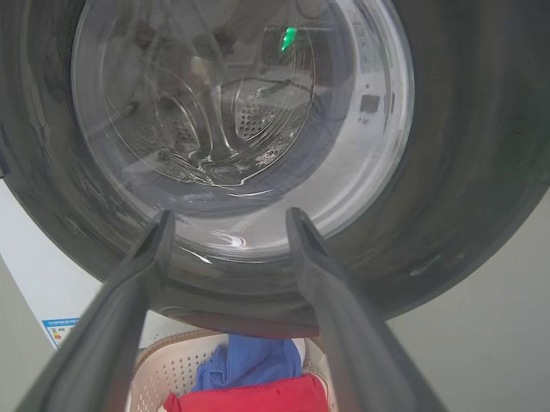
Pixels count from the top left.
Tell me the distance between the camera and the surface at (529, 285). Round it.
32 in

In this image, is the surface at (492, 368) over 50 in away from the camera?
nope

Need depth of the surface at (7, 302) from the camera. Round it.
23 in

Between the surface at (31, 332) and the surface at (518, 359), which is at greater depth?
the surface at (518, 359)

